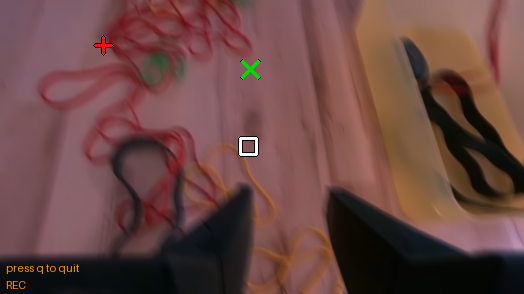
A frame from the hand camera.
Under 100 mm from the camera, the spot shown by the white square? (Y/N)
N
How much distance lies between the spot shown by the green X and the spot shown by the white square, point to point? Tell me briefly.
They're about 84 mm apart.
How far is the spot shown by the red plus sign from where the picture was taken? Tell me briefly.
261 mm from the camera.
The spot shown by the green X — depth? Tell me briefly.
Close to 276 mm.
